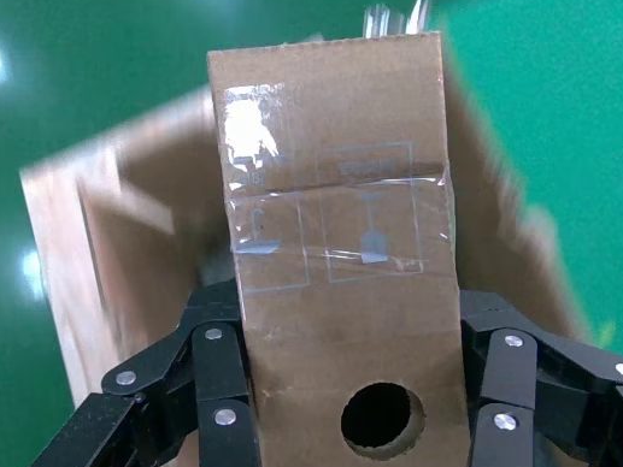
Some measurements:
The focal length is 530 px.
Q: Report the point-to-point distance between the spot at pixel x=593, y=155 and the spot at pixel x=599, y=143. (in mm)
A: 14
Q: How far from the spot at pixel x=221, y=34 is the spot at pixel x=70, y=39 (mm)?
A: 191
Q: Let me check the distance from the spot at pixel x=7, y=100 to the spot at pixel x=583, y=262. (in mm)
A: 682
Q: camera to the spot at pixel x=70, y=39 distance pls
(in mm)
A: 641
